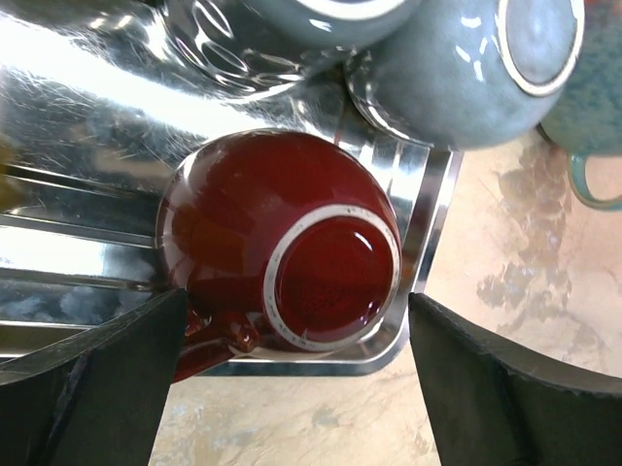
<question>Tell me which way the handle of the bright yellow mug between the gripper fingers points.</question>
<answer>The mug between the gripper fingers is dark red, not bright yellow, and its handle points toward the lower left.</answer>
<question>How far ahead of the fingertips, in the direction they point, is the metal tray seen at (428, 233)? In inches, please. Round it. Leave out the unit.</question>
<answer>3</answer>
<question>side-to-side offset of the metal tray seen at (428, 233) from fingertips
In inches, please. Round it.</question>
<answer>right by 3</answer>
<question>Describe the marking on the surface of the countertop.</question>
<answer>Mottled beige with grey-brown blotches</answer>
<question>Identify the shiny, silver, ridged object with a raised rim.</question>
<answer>It is a metal tray with cups resting on it.</answer>
